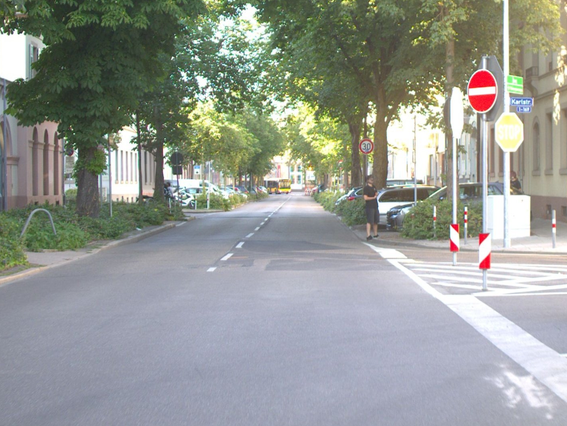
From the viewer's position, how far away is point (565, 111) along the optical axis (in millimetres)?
45038

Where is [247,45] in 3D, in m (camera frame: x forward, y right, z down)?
(61.04, -1.59, -7.39)

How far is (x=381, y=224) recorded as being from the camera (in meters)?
39.3

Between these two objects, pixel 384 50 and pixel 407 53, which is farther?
pixel 384 50

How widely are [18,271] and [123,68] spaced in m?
13.8

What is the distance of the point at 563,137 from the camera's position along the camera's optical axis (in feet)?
153

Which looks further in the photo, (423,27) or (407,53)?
(407,53)

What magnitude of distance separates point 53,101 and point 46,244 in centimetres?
714

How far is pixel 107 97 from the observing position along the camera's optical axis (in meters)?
37.6

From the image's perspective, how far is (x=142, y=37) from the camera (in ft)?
122

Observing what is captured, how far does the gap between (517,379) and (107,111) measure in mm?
28052

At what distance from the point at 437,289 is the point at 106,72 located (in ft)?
65.7

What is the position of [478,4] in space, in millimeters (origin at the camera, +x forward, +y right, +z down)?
(36956, 5267, -5580)

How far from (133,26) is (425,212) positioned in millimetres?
9276

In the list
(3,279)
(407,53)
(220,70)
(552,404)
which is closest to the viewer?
(552,404)

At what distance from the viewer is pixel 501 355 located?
11699mm

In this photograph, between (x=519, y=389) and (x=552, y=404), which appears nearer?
(x=552, y=404)

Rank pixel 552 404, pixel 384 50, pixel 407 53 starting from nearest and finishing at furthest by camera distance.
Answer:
1. pixel 552 404
2. pixel 407 53
3. pixel 384 50

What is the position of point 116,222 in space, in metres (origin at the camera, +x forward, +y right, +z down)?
(37.83, -4.56, 0.26)

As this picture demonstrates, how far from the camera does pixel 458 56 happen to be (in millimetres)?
36663

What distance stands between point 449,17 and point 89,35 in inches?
391

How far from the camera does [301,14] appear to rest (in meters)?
39.9

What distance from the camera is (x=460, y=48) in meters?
36.7
